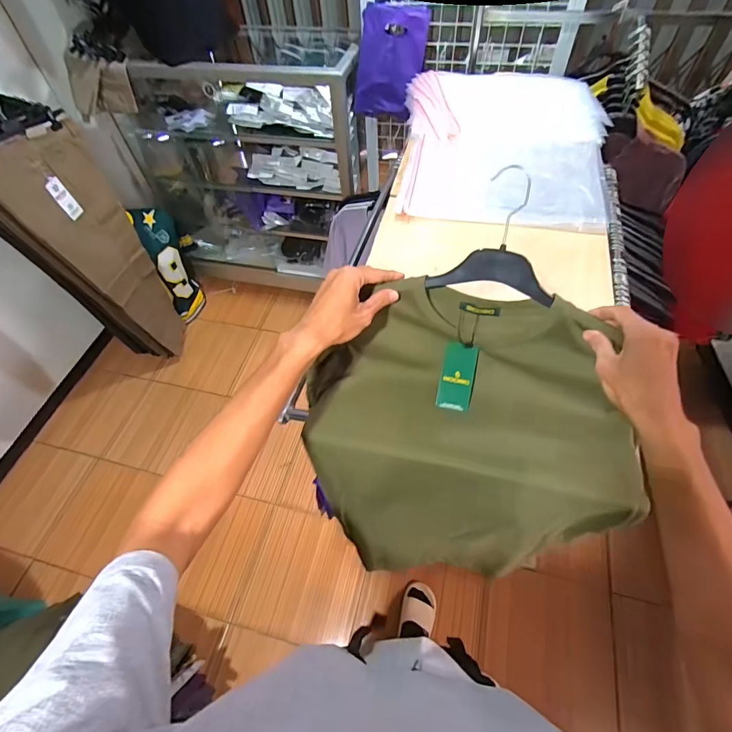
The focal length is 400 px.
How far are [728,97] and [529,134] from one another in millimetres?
754

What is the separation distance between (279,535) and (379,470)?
1051 mm

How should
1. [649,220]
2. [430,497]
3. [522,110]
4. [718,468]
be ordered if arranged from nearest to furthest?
[430,497]
[522,110]
[649,220]
[718,468]

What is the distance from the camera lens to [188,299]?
1.892 metres

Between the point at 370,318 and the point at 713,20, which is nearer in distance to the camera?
the point at 370,318

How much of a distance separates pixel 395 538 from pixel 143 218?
163.0 centimetres

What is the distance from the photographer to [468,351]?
1.868ft

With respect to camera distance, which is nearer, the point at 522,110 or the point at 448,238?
the point at 448,238

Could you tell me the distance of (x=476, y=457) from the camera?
0.560 metres

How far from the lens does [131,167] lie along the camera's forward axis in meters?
1.656

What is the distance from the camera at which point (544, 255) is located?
0.723m

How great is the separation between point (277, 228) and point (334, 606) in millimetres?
1523

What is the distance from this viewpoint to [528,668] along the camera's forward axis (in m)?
1.211

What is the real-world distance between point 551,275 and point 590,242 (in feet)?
0.332

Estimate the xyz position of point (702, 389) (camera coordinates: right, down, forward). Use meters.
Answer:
(1.415, 0.099, 1.688)

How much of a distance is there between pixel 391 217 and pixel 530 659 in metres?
1.336

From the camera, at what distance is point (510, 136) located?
3.038ft

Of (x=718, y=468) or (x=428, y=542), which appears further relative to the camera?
(x=718, y=468)

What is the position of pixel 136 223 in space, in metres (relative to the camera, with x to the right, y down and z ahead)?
(-0.926, -0.576, 1.625)

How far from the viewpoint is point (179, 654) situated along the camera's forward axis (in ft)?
3.270

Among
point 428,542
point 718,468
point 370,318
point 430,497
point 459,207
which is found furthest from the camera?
point 718,468

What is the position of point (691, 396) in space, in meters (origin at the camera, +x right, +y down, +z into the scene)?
(1.383, 0.130, 1.706)

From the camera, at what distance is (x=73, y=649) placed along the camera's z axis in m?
0.232
